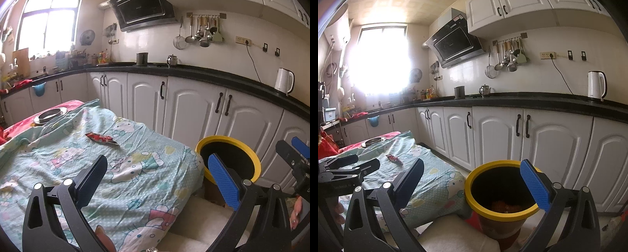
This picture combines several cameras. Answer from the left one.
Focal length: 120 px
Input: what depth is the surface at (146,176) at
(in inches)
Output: 9.8 in
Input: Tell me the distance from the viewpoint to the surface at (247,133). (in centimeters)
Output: 60.3 cm
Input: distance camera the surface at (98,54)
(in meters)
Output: 1.710 m
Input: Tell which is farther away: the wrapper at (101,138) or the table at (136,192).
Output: the wrapper
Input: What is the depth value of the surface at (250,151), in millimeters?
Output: 394 mm
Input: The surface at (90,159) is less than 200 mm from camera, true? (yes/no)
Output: no
